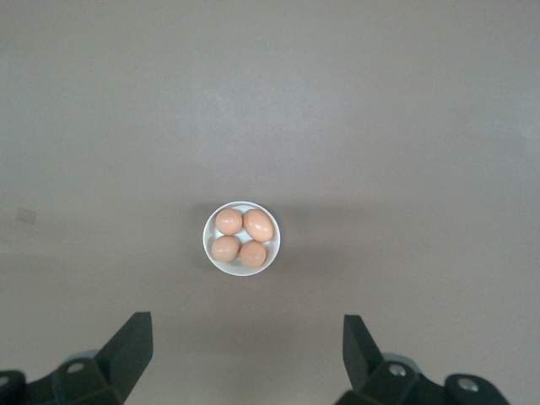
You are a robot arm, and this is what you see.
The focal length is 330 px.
How wide is the smooth orange-brown egg at (251, 251) from the gripper's point of view?
A: 6 cm
B: 4 cm
B
Tell me if the white bowl is wider than 18 cm.
A: Yes
B: No
B
Estimate depth: the smooth orange-brown egg at (251, 251).
A: 34 cm
B: 51 cm
B
camera to the white bowl distance pls
A: 52 cm
B: 138 cm
C: 225 cm
D: 85 cm
A
